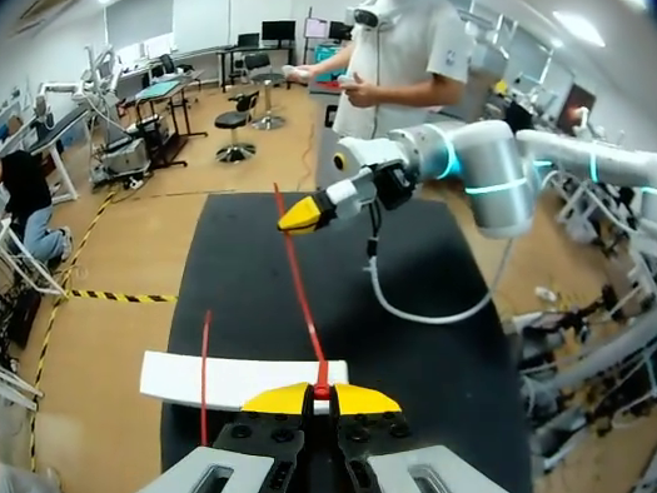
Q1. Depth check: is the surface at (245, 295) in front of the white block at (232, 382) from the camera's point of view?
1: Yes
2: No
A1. 2

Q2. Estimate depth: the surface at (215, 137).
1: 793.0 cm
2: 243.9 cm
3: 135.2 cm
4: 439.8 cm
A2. 2

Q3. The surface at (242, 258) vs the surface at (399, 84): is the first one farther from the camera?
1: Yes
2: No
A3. 2

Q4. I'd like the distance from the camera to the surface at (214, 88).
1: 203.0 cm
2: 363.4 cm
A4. 2

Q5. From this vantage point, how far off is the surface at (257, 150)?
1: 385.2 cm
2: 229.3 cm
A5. 2

